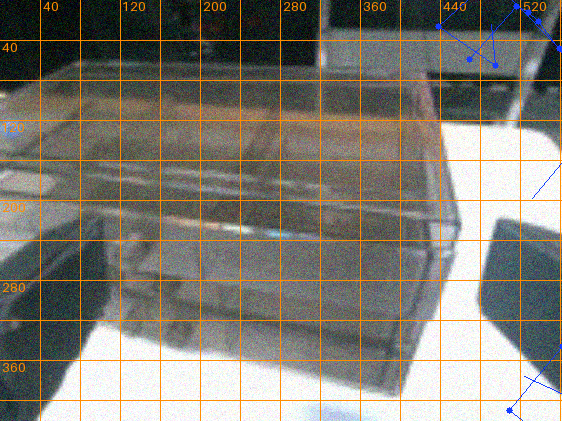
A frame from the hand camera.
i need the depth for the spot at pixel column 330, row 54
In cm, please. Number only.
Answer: 162.1
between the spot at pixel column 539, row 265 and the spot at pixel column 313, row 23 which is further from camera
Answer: spot at pixel column 313, row 23
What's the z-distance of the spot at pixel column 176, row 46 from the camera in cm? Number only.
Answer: 150.2
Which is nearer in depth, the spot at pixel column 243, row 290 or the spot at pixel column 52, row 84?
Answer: spot at pixel column 243, row 290
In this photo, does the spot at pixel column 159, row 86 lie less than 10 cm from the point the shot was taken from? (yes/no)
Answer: no
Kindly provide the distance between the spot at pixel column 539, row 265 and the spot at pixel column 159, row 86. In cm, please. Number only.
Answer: 21.8
